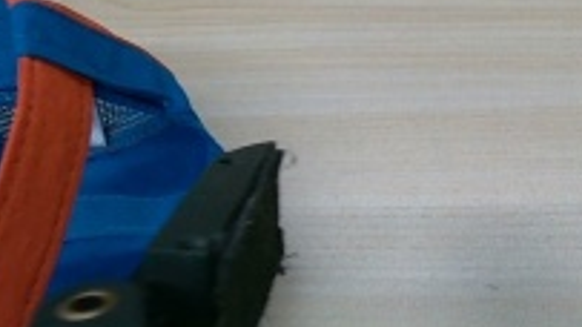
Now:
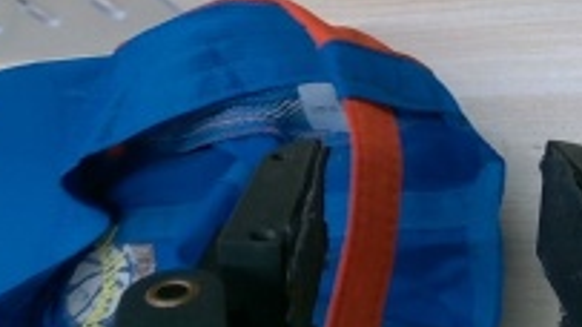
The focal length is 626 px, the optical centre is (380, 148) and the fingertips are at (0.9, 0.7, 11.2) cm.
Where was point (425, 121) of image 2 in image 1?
[143, 110]
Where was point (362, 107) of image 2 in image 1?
[46, 69]
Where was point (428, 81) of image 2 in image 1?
[157, 71]
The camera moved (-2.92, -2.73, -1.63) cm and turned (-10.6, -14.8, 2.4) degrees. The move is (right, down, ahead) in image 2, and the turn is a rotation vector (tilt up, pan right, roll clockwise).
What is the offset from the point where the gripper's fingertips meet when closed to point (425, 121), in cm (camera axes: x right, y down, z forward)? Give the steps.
In image 1: (143, 110)
Lens distortion: small
With the camera's turn undone = (143, 110) rotated by (10.6, 14.8, -2.4) degrees = (308, 3)
Shift in y = 3 - 121 = -118 px
Pixels from centre = 3 - 148 = -145 px
Depth = (focal length * move down - pixels from centre * move ahead) / shift = (626 * (-2.73) - (-145) * (-1.63)) / (-118) = (-1708.98 - 236.35) / (-118) = -1945.33 / (-118) = 16.5 cm
Right of the camera = (x - centre x) * depth / focal length = (425 - 380) * 16.5 / 626 = 1.2 cm
Down from the camera = (y - centre y) * depth / focal length = (121 - 148) * 16.5 / 626 = -0.7 cm
From the fingertips = (right, down, depth) - fingertips = (1.2, -0.7, 16.5) - (0.9, 0.7, 11.2) = (0.3, -1.4, 5.3) cm
Between the fingers? no
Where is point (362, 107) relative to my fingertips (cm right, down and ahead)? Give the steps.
In image 1: (46, 69)
Lens distortion: small
With the camera's turn undone = (46, 69) rotated by (10.6, 14.8, -2.4) degrees = (219, -29)
Shift in x = 219 - 362 = -143 px
Pixels from centre = 219 - 380 = -161 px
Depth = (focal length * move right - pixels from centre * move ahead) / shift = (626 * (-2.92) - (-161) * (-1.63)) / (-143) = (-1827.92 - 262.43) / (-143) = -2090.35 / (-143) = 14.6 cm
Right of the camera = (x - centre x) * depth / focal length = (362 - 380) * 14.6 / 626 = -0.4 cm
Down from the camera = (y - centre y) * depth / focal length = (107 - 148) * 14.6 / 626 = -1.0 cm
From the fingertips = (right, down, depth) - fingertips = (-0.4, -1.0, 14.6) - (0.9, 0.7, 11.2) = (-1.3, -1.7, 3.4) cm
Between the fingers? no
